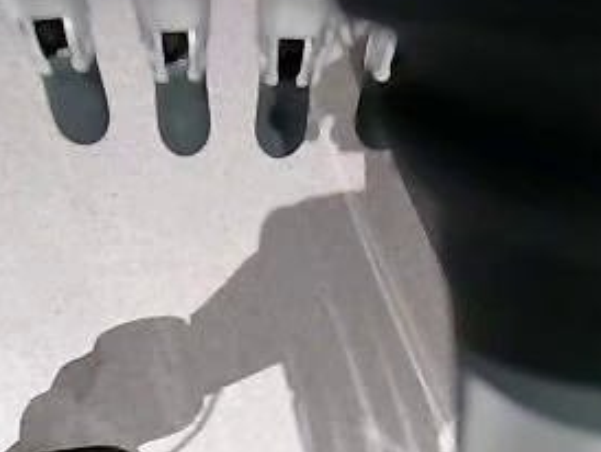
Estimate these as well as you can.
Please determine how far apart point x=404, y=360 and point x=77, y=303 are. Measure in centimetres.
The segment joining point x=404, y=360 and point x=77, y=303 has a length of 33.2 centimetres.

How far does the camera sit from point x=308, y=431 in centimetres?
From the lens, point x=308, y=431 is about 63.1 centimetres away.

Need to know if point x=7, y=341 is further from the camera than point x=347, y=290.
nope

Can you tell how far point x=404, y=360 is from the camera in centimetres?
Looking through the camera, point x=404, y=360 is about 68.5 centimetres away.

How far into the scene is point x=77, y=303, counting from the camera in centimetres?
From the viewpoint of this photo, point x=77, y=303 is 61.5 centimetres away.

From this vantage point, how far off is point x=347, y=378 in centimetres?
In camera coordinates, point x=347, y=378 has a depth of 66.2 centimetres.

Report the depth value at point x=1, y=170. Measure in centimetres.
As far as I can tell, point x=1, y=170 is 64.2 centimetres from the camera.

